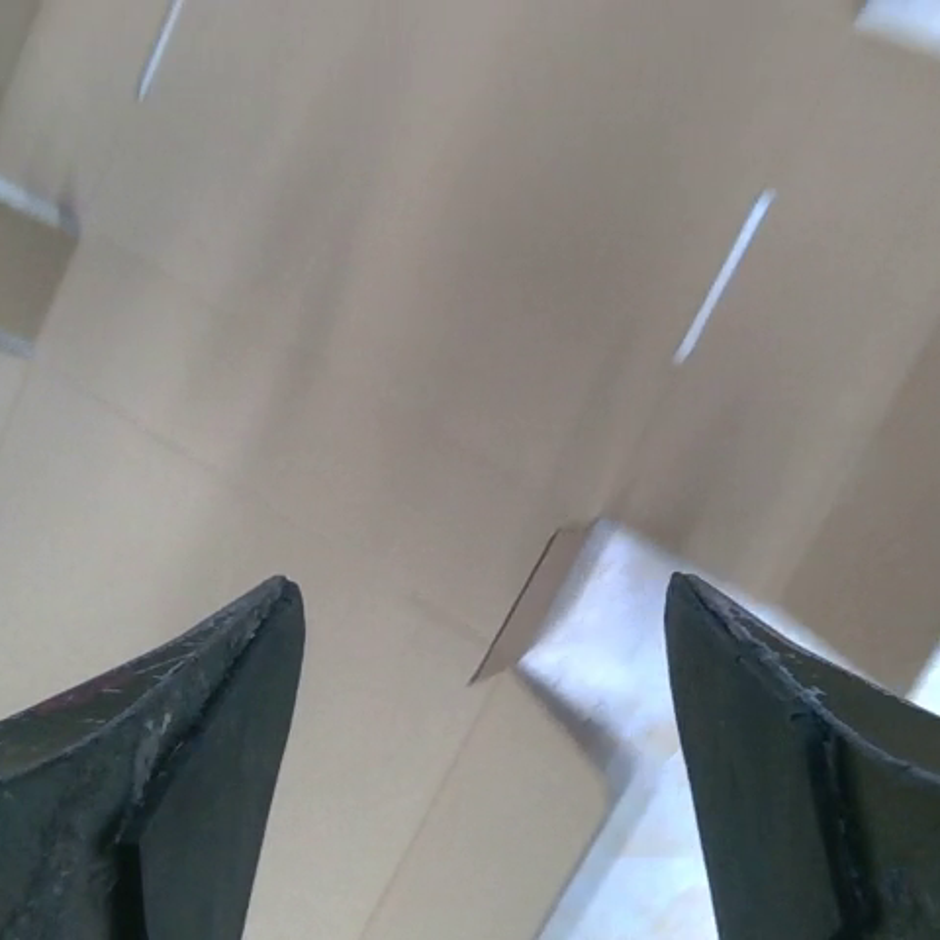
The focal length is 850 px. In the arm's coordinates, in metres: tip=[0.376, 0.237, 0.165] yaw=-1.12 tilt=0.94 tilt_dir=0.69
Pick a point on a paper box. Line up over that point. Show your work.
Paper box: at (322, 353)
Spot straight below the gripper: (625, 550)
Gap right in the picture: about -0.118 m
Gap up in the picture: about 0.073 m
Picture right, in the arm's axes = (cos(yaw), sin(yaw)) = (cos(-1.12), sin(-1.12)) = (0.436, -0.900)
Picture up, in the arm's axes = (-sin(yaw), cos(yaw)) = (0.900, 0.436)
Move = gap right * picture right + gap up * picture up = -0.118 * (0.436, -0.900) + 0.073 * (0.900, 0.436) = (0.014, 0.138) m
New position = tip + move = (0.376, 0.237) + (0.014, 0.138) = (0.390, 0.375) m
Length of the move = sqrt(0.014^2 + 0.138^2) = 0.139 m
Already lined up (within 0.02 m)? 0.139 >= 0.02, so no
